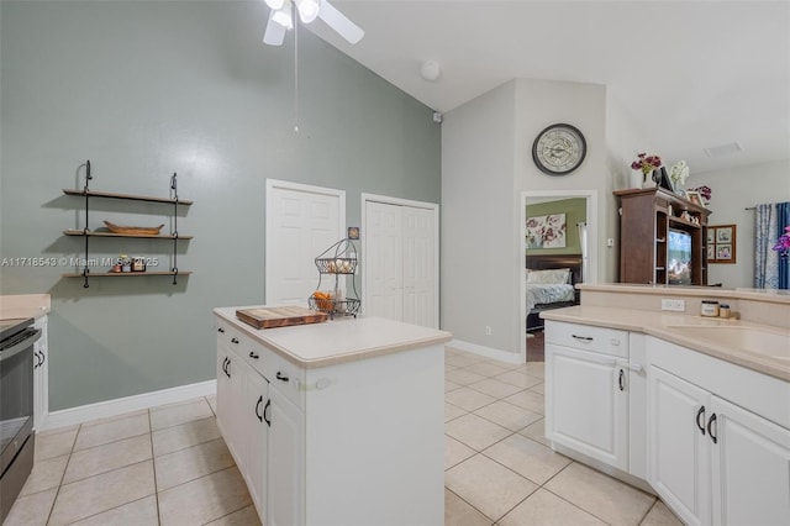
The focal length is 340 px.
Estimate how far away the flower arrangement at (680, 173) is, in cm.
466.0
